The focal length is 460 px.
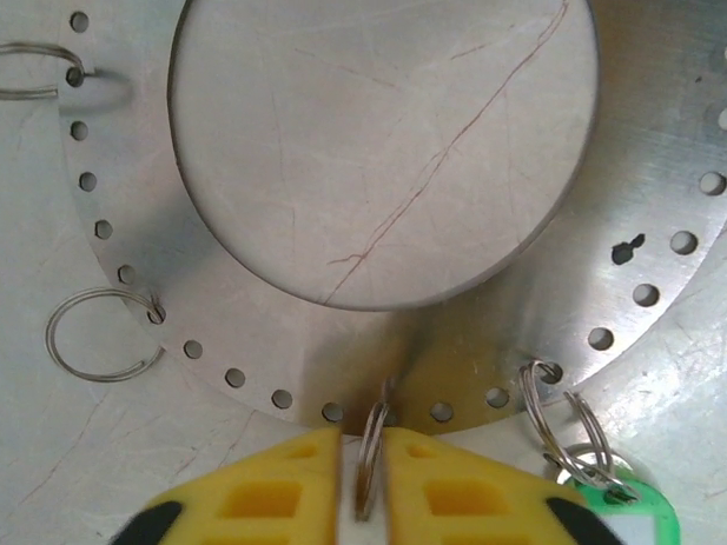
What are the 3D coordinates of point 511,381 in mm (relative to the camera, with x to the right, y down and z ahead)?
(30, 22, 93)

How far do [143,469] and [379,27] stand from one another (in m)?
0.113

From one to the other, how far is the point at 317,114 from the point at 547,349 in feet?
0.217

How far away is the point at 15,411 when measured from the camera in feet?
0.377

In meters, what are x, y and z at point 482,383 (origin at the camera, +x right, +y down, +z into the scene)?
(0.024, 0.022, 0.094)

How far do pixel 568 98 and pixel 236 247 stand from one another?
7.3cm

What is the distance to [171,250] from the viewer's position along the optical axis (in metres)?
0.103

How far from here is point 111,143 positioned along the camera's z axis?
10.3 cm

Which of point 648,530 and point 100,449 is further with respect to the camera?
point 100,449

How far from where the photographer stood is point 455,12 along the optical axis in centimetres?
8.9

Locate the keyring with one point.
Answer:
(533, 403)

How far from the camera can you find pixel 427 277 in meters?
0.094

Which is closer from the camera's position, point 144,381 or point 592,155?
point 592,155

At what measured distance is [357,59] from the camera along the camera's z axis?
93 millimetres

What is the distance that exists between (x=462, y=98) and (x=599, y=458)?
0.076m

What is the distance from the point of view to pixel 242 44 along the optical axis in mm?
96

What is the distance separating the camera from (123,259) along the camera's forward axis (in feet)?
0.346

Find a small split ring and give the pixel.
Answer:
(370, 447)
